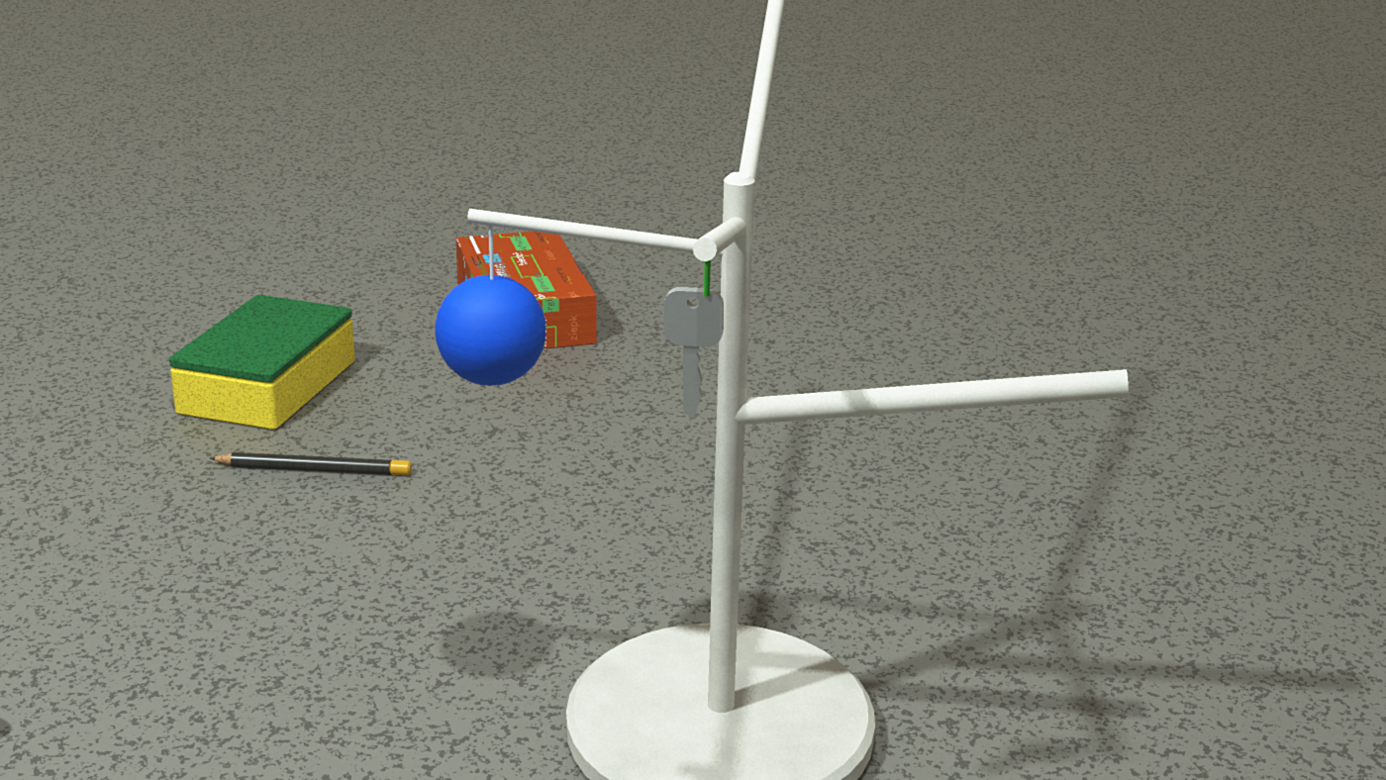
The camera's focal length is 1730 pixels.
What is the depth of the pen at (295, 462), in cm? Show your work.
Real span ~ 11.0 cm
Edges: (210, 458), (411, 468)
Apparent span = sqrt((411 - 210)**2 + (468 - 458)**2) = 201 px
Depth = focal length * real span / apparent span = 1730 * 11.0 / 201 = 94.7 cm
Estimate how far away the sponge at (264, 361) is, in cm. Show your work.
Real span ~ 9.4 cm
Edges: (180, 350), (339, 372)
Apparent span = sqrt((339 - 180)**2 + (372 - 350)**2) = 161 px
Depth = focal length * real span / apparent span = 1730 * 9.4 / 161 = 101.0 cm
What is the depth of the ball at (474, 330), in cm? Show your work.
Real span ~ 4.2 cm
Edges: (435, 330), (545, 330)
Apparent span = 545 - 435 = 110 px
Depth = focal length * real span / apparent span = 1730 * 4.2 / 110 = 66.1 cm
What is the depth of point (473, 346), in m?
0.65
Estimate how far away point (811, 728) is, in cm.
71.4
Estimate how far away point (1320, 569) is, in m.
0.86
